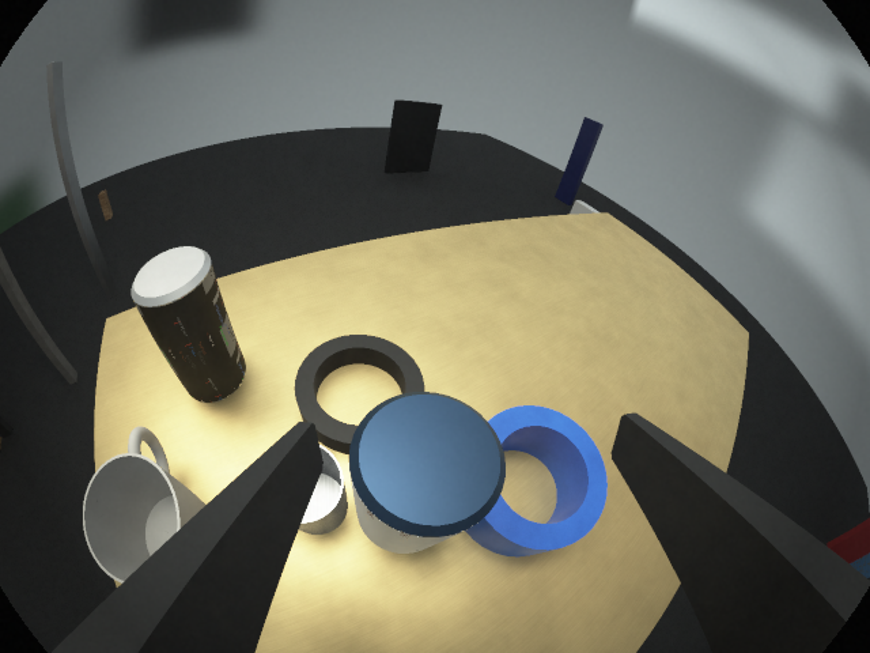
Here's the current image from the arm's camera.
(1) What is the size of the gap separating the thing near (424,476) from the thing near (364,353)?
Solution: 1.7 cm.
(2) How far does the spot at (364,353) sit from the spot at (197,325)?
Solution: 14.7 cm.
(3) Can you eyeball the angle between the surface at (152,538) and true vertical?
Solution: 88°.
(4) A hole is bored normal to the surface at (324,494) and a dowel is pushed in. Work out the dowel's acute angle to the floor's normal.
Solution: 0°.
